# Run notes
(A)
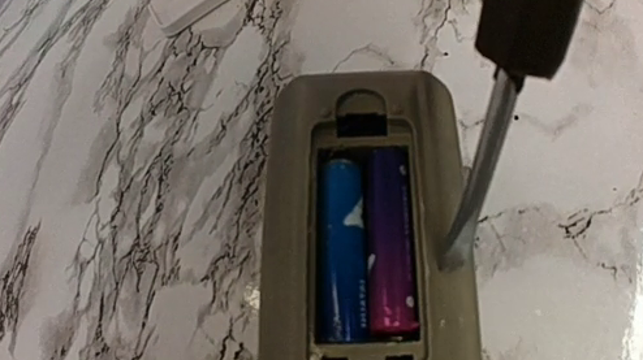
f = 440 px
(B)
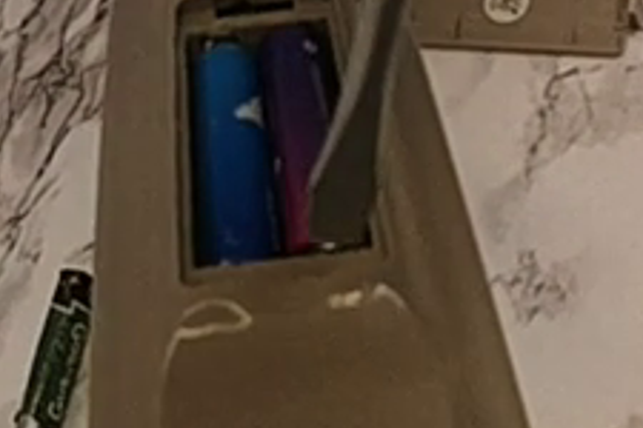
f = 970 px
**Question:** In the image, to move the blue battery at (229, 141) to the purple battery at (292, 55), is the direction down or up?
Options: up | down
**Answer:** up

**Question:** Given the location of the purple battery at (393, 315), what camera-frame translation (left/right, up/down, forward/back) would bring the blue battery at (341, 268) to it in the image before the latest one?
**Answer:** right 1.1 centimeters, down 0.9 centimeters, back 0.5 centimeters

